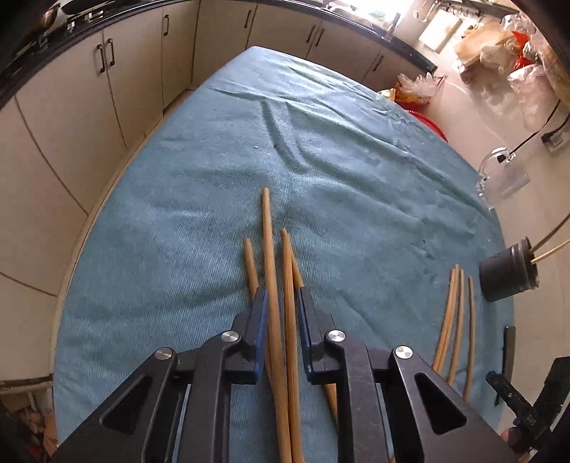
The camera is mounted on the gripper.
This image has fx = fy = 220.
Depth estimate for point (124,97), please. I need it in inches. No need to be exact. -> About 25in.
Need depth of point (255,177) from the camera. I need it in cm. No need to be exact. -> Looks like 18cm.
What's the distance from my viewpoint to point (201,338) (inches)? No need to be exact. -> Roughly 5in from the viewpoint.
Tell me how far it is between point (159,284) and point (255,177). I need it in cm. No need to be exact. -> 11cm or so.
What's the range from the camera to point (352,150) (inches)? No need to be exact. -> Close to 9in.
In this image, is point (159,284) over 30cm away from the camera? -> no
